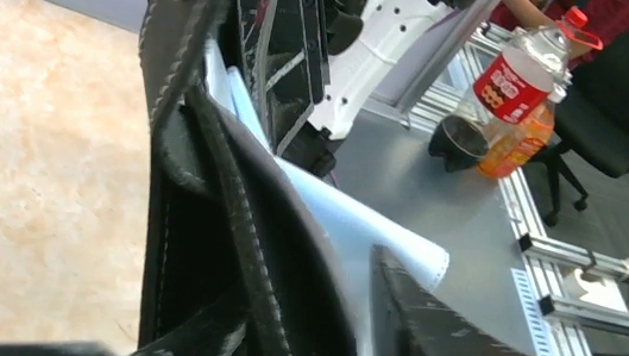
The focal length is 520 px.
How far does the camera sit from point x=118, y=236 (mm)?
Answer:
Approx. 580 millimetres.
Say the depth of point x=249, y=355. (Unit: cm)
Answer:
Approx. 8.1 centimetres.
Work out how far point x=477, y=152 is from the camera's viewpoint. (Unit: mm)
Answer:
Approx. 912 millimetres.
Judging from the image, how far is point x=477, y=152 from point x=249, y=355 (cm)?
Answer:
Approx. 88.7 centimetres.
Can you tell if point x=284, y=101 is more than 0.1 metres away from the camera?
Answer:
Yes.
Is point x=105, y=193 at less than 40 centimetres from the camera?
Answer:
No.
